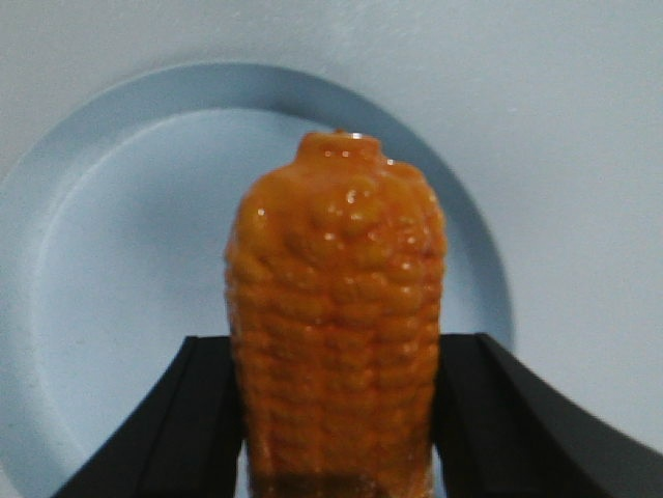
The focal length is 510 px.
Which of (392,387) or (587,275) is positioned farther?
(587,275)

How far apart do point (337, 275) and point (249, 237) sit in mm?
17

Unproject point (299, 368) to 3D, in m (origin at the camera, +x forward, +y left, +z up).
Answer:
(0.089, 0.005, -0.023)

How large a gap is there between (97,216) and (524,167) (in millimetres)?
152

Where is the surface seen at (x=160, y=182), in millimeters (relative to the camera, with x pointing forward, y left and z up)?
(181, 59, 19)

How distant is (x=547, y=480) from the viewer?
0.075 m

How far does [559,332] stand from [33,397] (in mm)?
189

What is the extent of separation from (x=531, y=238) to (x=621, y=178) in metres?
0.038

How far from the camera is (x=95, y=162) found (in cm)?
17.9

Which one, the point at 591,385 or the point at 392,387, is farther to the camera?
the point at 591,385

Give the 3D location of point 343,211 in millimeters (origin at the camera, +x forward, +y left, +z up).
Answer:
(86, -3, 4)

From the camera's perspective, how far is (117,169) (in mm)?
180

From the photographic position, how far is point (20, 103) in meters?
0.180

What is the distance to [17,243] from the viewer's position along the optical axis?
6.95 inches

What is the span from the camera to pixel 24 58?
0.590ft

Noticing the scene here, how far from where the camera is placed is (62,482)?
0.596 ft

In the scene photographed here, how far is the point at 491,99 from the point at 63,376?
18.2 cm

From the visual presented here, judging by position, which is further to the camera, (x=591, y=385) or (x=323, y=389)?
(x=591, y=385)

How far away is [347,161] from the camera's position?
0.094 m

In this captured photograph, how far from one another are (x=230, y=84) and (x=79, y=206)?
6.9 centimetres

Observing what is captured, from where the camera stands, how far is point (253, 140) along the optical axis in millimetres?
180
